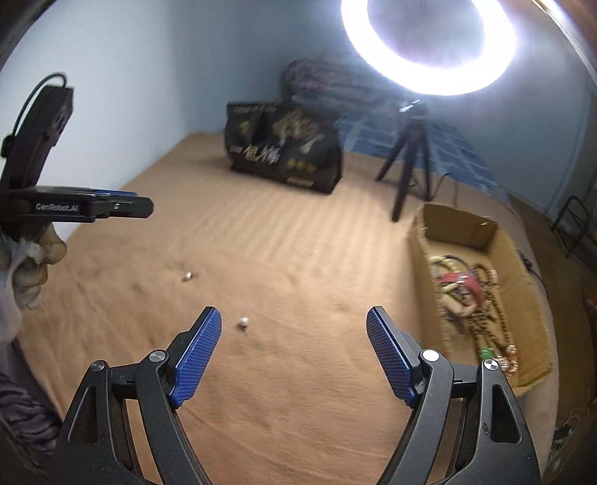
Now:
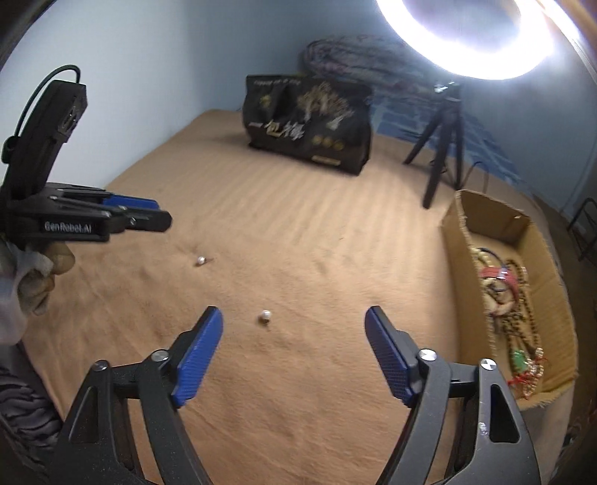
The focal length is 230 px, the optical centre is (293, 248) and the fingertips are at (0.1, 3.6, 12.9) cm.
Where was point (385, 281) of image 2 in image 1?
[351, 289]
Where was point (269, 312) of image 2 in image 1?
[247, 319]
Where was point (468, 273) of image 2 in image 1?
[425, 280]
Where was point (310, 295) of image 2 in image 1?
[282, 304]
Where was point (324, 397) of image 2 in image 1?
[296, 391]
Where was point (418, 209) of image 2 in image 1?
[385, 223]
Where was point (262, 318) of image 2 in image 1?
[241, 324]
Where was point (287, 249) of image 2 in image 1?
[263, 264]
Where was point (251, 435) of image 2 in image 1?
[233, 426]
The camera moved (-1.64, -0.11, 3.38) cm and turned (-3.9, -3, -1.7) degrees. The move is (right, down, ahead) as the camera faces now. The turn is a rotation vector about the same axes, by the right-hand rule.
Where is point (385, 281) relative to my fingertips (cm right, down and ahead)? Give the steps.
Same point in image 1: (351, 289)
Lens distortion: too large to triangulate
Depth by eye ≈ 22.6 cm
Right of the camera ≈ 9.6 cm
Down from the camera ≈ 3.5 cm
Offset = (right, down, depth) − fingertips = (9.6, 3.5, 22.6) − (0.1, 3.6, 12.9) = (9.5, -0.1, 9.7) cm
Between the fingers? no
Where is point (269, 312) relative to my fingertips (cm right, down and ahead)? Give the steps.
Same point in image 1: (247, 319)
Lens distortion: too large to triangulate
Depth by eye ≈ 20.3 cm
Right of the camera ≈ -2.2 cm
Down from the camera ≈ 5.9 cm
Offset = (right, down, depth) − fingertips = (-2.2, 5.9, 20.3) − (0.1, 3.6, 12.9) = (-2.3, 2.3, 7.4) cm
Between the fingers? no
